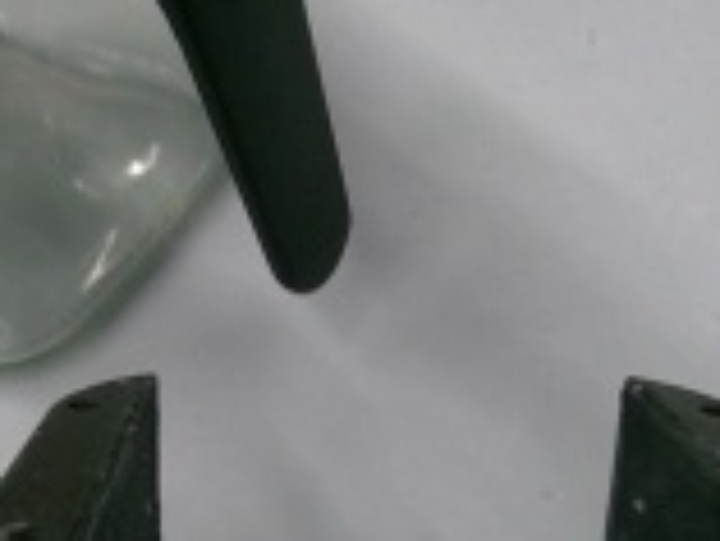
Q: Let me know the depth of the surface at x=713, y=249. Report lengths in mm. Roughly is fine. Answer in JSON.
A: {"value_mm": 158}
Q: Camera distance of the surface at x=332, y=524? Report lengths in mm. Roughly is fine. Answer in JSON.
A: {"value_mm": 134}
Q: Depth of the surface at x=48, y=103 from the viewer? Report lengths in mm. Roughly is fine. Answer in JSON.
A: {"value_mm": 187}
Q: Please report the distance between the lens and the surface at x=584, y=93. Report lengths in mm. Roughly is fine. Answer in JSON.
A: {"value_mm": 180}
